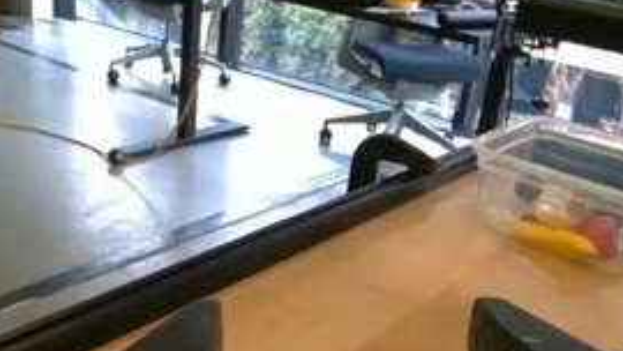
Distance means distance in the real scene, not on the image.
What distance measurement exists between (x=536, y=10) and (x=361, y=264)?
74.4 cm

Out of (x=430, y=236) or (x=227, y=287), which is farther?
(x=430, y=236)

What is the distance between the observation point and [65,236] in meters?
2.34

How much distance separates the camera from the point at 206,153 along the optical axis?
3220 mm

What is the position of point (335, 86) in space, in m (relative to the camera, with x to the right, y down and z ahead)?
(0.129, -0.485, 4.165)

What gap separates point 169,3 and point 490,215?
10.127ft

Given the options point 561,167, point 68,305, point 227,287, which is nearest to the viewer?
point 68,305

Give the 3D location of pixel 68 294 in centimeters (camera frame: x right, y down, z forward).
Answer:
(-67.8, 33.2, 203.8)

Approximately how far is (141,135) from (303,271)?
288.5cm

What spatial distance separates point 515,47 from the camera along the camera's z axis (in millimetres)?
1282

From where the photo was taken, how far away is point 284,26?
421.6 centimetres

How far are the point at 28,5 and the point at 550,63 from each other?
4.30 m

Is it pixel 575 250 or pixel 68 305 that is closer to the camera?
pixel 68 305

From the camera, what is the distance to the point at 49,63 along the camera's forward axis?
419.7cm

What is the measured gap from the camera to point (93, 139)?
315.8cm

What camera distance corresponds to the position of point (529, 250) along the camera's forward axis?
60.2 centimetres

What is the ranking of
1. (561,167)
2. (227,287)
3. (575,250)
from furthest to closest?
(561,167) → (575,250) → (227,287)

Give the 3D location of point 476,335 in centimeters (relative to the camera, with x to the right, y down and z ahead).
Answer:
(2.3, 2.2, 10.3)

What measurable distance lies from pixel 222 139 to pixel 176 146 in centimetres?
24.6

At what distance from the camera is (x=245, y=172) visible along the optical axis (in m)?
3.08

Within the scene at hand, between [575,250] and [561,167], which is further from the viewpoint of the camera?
[561,167]

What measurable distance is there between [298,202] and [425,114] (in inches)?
37.19

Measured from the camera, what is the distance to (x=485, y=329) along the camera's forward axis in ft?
0.32
